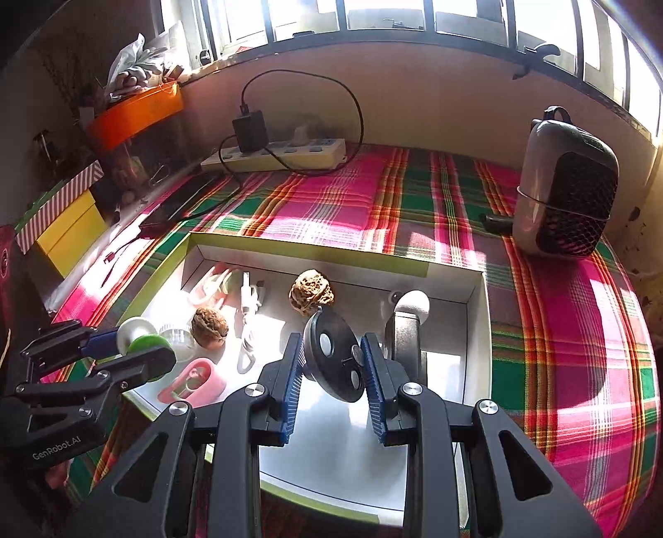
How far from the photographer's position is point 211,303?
17.9 centimetres

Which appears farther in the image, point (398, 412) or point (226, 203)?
point (226, 203)

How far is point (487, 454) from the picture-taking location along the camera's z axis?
0.151ft

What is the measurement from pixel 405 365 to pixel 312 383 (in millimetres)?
58

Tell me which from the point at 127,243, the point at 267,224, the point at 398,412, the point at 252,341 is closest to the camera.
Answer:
the point at 398,412

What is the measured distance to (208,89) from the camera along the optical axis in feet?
1.284

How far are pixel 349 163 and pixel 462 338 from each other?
0.977ft

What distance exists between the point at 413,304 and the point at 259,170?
0.338 metres

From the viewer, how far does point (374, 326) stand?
16.5cm

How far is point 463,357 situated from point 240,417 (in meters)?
0.136

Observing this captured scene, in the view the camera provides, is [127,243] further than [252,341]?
Yes

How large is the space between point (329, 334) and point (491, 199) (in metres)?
0.287

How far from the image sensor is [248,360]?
15.8cm

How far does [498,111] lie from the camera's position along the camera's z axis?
0.278 meters

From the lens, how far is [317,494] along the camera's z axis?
0.319ft

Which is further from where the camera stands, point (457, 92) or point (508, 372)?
point (457, 92)

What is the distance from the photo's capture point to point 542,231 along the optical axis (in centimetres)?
16.2

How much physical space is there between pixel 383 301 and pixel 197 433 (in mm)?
144

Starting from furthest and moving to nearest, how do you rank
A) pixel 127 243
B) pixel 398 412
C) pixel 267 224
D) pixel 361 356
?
pixel 127 243, pixel 267 224, pixel 361 356, pixel 398 412

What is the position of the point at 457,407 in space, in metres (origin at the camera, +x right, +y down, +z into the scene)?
(0.043, 0.044, 0.071)

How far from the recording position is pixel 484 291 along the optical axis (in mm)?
133

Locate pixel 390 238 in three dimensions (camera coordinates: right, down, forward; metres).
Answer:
(0.055, -0.035, 0.223)

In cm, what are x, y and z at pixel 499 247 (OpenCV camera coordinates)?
(16.4, -3.0, 20.7)
